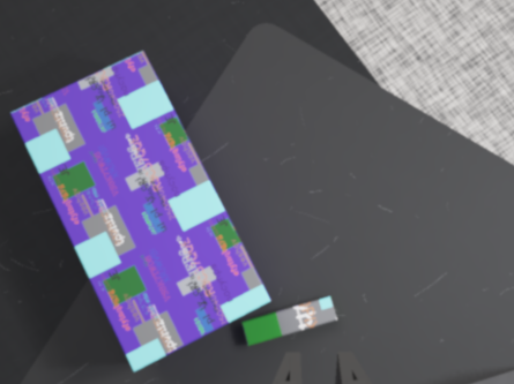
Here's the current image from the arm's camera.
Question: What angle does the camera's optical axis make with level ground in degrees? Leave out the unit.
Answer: 79

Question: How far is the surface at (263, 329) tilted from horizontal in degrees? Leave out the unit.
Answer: 0

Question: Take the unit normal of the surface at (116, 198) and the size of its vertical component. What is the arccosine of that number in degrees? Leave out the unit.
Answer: 0

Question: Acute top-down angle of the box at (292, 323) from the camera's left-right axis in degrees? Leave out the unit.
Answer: 15

